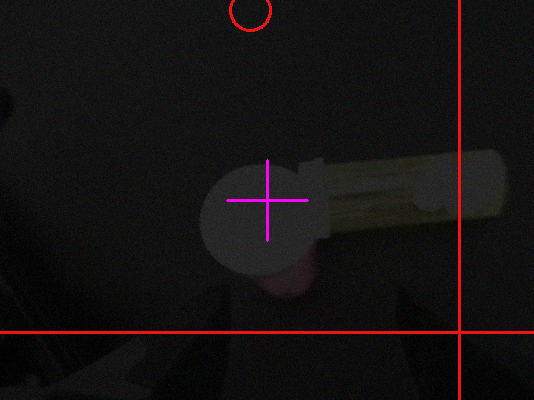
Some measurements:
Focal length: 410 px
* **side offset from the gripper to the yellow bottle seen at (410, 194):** 0.035 metres right
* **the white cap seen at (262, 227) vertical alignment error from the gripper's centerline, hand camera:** 0.026 metres up
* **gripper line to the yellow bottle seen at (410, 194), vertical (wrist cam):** 0.021 metres up
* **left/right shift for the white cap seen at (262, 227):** 0.012 metres left
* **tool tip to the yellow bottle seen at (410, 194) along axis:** 0.035 metres
